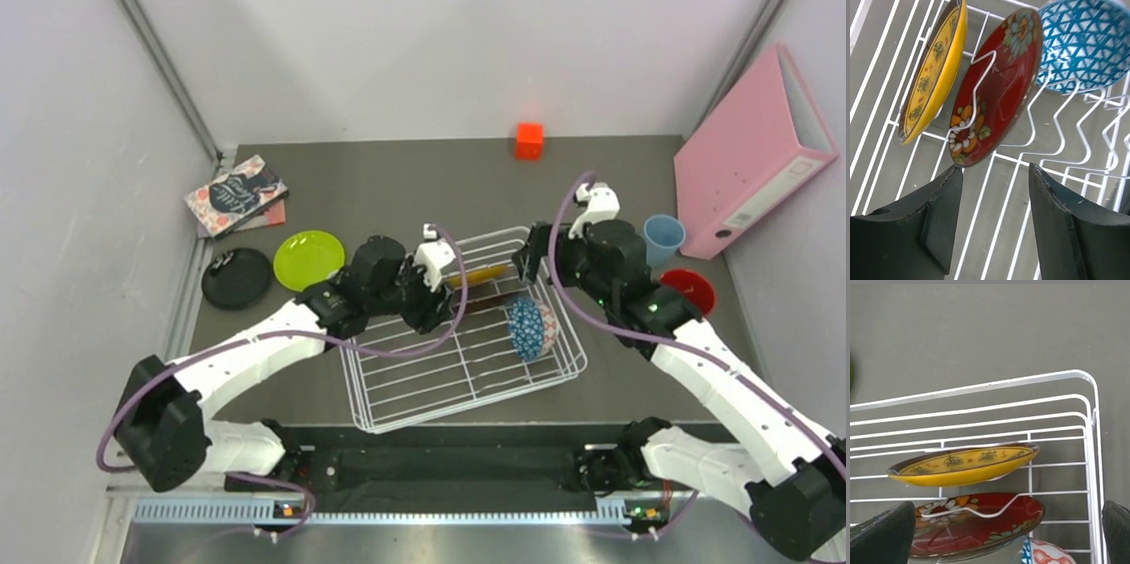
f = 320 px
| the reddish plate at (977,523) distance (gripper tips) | 14.6 cm |
